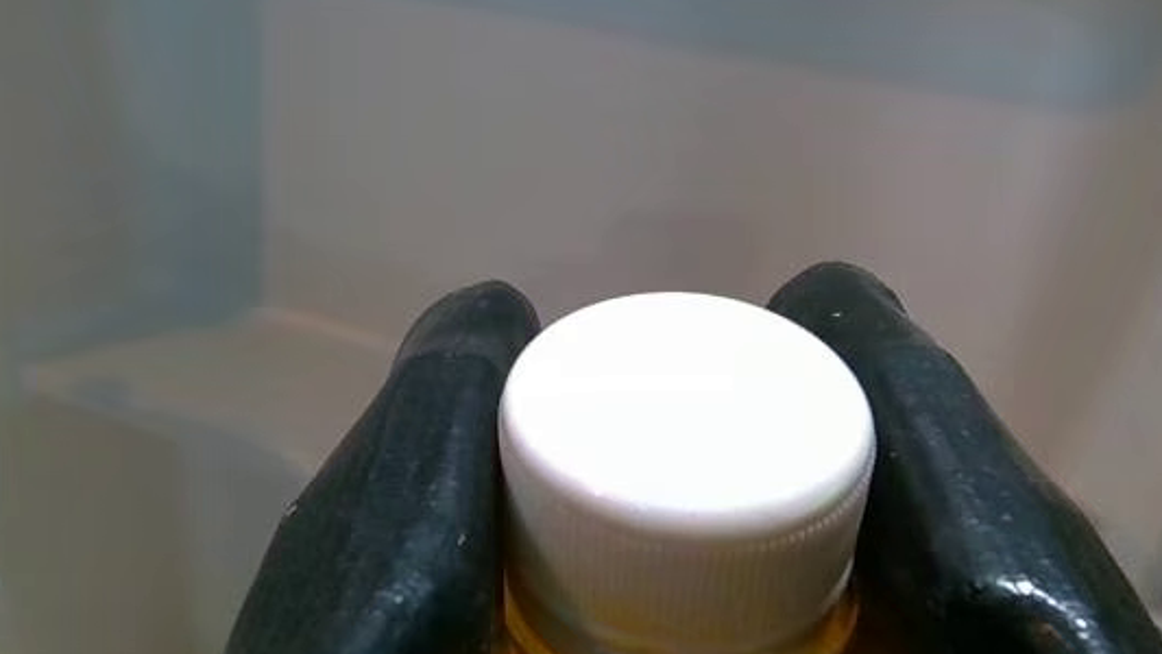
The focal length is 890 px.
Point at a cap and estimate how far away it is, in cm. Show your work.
Position in the image: (690, 441)
Edges: (506, 494), (864, 494)
Apparent size = 864 − 506 = 358 px
Real size ≈ 2.5 cm
Depth = focal length × real size / apparent size = 890 × 2.5 / 358 = 6.2 cm
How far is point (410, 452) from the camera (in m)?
0.065
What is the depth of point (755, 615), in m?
0.061
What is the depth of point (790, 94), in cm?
23.7
